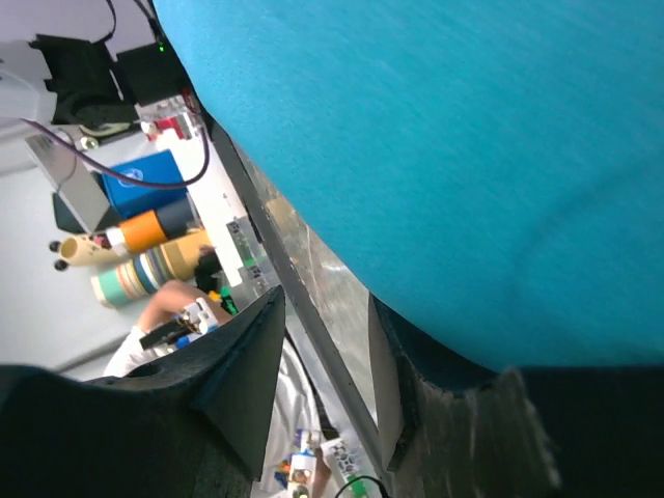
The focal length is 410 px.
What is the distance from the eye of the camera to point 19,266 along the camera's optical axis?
2.563 meters

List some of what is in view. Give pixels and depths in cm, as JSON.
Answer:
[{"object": "teal shirt", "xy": [467, 156], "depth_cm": 7.1}]

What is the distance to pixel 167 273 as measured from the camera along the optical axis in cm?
264.3

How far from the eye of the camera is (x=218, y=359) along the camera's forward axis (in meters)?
0.084

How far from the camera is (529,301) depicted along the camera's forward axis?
2.89 inches

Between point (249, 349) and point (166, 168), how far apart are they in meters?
2.968

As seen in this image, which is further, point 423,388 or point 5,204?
point 5,204

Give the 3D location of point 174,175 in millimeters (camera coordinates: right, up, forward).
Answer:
(-1121, 482, 2758)

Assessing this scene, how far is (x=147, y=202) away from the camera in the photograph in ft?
9.127

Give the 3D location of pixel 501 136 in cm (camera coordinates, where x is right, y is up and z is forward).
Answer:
(2.5, 1.7, 6.3)

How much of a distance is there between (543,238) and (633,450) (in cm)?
4.0

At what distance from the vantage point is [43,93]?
1.308 feet

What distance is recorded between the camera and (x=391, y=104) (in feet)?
0.258

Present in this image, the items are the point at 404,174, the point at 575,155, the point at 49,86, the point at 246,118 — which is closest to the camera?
the point at 575,155

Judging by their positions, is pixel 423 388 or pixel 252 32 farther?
pixel 252 32

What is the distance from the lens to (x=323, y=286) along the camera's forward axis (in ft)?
0.841

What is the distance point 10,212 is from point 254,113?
326.7cm

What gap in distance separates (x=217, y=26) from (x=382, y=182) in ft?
0.193
